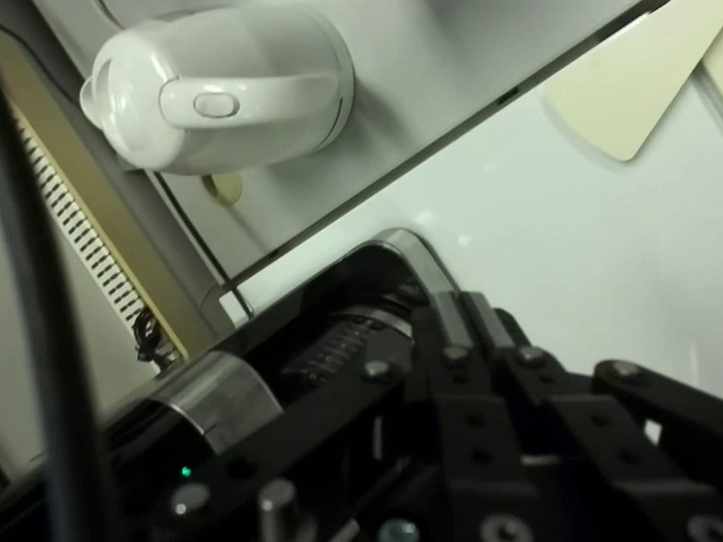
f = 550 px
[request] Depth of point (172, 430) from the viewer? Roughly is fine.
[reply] 24 centimetres
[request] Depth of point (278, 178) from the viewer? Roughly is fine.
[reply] 71 centimetres
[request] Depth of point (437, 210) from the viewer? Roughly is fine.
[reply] 44 centimetres
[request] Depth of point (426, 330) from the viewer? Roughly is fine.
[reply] 15 centimetres
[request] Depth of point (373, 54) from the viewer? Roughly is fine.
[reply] 61 centimetres
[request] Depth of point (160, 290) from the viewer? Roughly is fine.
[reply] 66 centimetres
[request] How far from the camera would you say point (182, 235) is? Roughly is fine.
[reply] 73 centimetres
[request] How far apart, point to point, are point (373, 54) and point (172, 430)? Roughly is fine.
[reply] 49 centimetres
